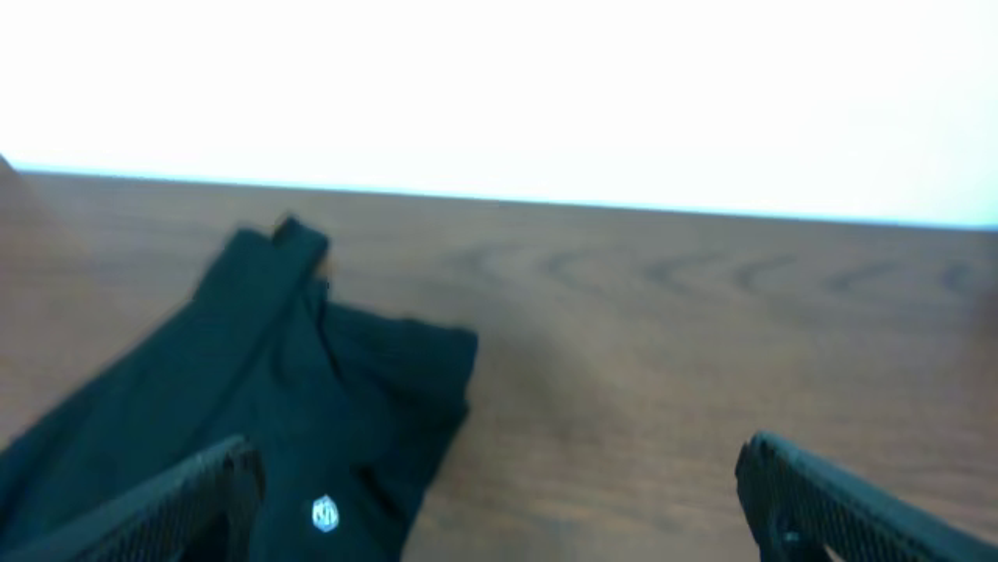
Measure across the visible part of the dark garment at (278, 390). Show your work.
Real span ≈ 30.3 cm
Edges: (88, 384), (464, 396)
Span in pixels = √((464 - 88)² + (396 - 384)²) = 376 px
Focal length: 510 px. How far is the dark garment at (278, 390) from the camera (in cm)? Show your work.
Distance from the camera = focal length · real span / span in pixels = 510 · 30.3 / 376 = 41.1 cm
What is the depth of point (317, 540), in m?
0.324
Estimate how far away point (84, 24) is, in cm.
43.4
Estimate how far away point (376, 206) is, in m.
0.566
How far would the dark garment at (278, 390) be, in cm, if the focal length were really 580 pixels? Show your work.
Distance from the camera = focal length · real span / span in pixels = 580 · 30.3 / 376 = 46.7 cm
